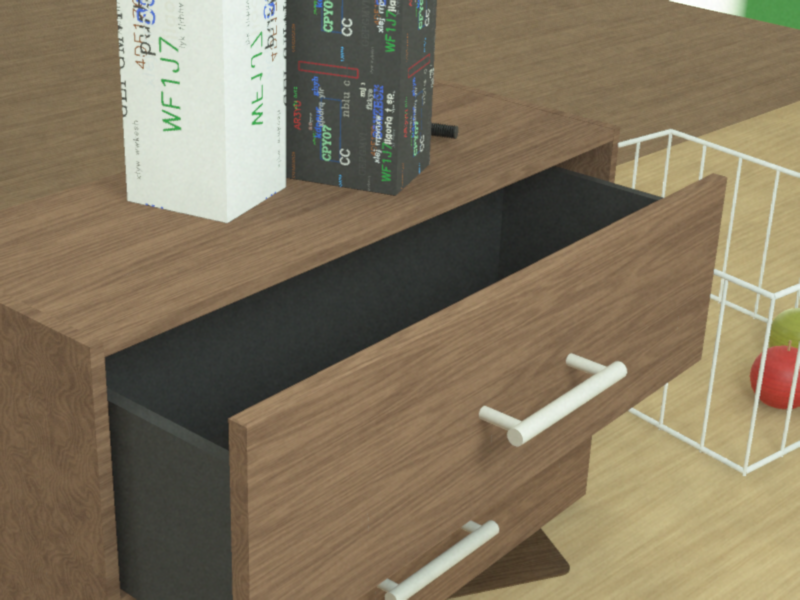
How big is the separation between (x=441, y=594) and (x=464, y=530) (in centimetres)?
5.0

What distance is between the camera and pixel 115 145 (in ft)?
13.068

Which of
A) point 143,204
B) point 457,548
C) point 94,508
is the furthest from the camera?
point 457,548

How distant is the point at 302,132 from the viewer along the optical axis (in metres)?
0.875

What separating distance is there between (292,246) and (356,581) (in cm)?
19.4

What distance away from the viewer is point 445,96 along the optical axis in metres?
1.070

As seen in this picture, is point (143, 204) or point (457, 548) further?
point (457, 548)

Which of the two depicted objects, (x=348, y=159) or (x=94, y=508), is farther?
(x=348, y=159)

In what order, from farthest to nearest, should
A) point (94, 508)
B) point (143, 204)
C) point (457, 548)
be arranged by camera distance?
point (457, 548), point (143, 204), point (94, 508)

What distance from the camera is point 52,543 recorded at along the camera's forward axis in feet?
2.474

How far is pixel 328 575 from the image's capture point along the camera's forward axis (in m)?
0.717

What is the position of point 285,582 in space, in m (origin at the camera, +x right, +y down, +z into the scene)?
(-0.058, 0.142, 0.689)

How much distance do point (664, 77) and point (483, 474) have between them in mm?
4208

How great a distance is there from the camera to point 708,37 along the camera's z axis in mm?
5368

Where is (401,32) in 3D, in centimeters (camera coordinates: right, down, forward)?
(0.1, -16.1, 82.4)

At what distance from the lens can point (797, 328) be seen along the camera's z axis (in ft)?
4.417

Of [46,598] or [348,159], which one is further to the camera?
[348,159]

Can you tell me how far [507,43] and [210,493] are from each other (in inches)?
183.71

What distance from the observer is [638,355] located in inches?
36.63

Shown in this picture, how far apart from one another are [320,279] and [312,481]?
271 millimetres

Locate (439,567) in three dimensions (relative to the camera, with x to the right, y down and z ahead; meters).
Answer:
(0.026, 0.178, 0.909)

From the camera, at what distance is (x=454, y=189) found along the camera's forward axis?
88.5 centimetres

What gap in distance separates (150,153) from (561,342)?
275mm
